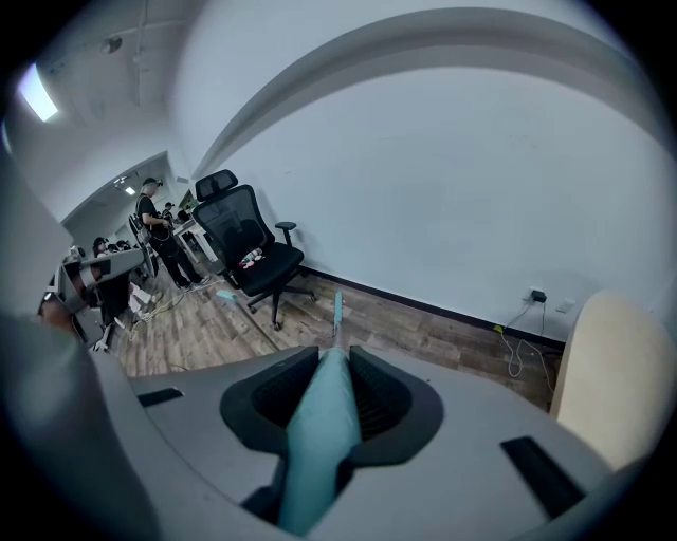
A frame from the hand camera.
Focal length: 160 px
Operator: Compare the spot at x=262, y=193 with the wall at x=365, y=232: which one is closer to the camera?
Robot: The wall at x=365, y=232
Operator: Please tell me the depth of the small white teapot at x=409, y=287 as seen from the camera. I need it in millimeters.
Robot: There isn't a small white teapot in this view.
